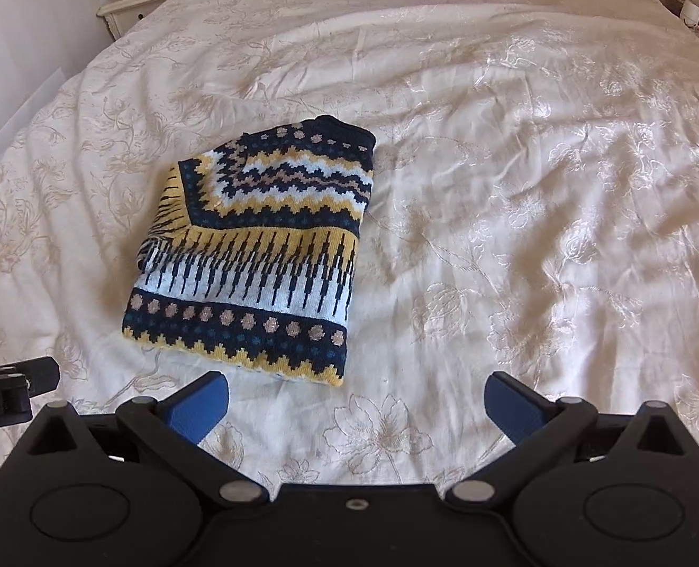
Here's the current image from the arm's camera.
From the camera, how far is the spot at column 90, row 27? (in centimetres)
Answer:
The spot at column 90, row 27 sits about 121.1 cm away.
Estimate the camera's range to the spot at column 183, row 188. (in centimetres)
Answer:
That's 39.7 cm.
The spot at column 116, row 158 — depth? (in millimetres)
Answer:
Approximately 470 mm.
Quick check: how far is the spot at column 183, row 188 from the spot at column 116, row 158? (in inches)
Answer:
The distance is about 7.2 in.
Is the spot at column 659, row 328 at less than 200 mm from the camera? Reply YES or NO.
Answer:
NO
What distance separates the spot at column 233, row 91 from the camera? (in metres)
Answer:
Approximately 0.520 m.
